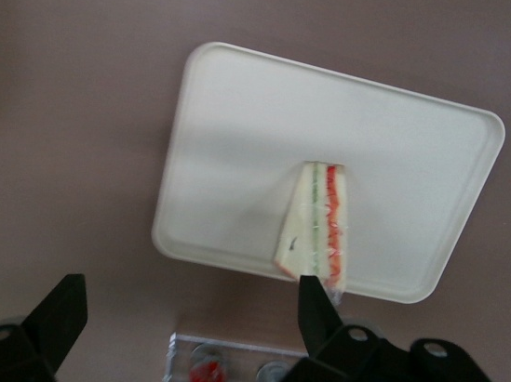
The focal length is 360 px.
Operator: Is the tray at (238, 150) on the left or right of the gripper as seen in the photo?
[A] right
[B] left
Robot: A
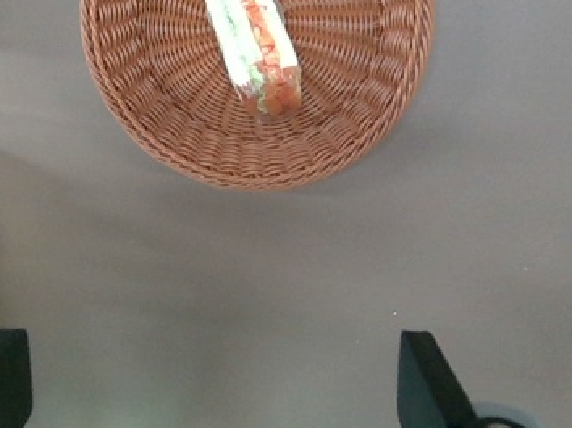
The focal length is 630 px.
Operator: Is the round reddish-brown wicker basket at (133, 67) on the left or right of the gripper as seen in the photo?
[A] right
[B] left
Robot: B
